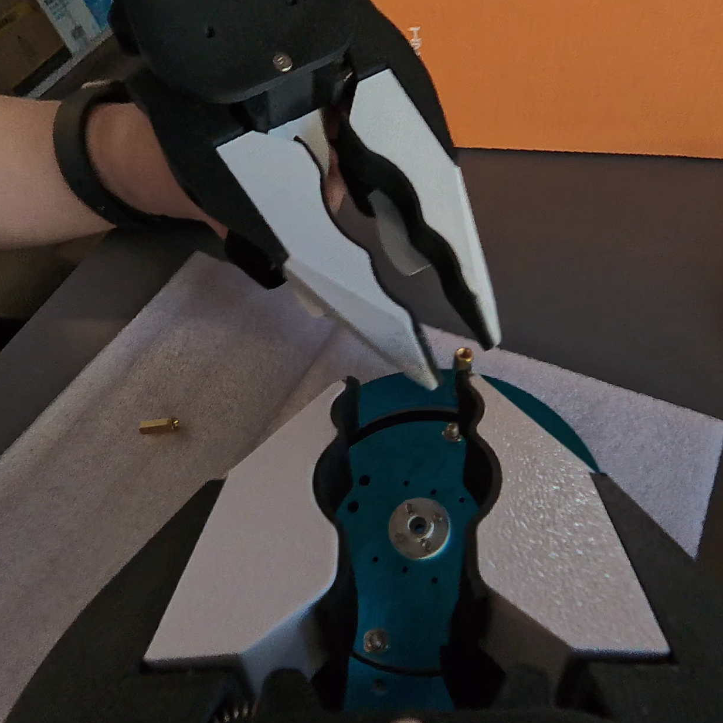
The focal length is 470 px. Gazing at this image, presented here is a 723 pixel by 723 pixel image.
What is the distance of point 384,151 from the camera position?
172 mm

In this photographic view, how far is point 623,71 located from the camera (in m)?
0.244

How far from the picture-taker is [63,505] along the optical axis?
211mm

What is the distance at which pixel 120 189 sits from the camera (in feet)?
0.852

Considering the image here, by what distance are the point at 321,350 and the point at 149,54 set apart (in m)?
0.120

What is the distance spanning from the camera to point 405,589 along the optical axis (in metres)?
0.137

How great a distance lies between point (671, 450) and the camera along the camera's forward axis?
0.549 feet

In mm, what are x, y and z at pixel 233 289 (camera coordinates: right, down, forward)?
(-65, -36, 271)

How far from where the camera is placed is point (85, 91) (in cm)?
25.4

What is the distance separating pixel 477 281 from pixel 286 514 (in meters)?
0.112

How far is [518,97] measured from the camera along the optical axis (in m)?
0.272

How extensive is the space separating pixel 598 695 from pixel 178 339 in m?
0.244

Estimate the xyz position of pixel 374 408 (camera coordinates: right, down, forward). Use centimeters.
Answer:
(0.6, 1.9, 17.8)

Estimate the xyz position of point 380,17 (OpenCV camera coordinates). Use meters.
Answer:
(0.009, -0.118, 0.183)

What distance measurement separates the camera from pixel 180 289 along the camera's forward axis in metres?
0.280
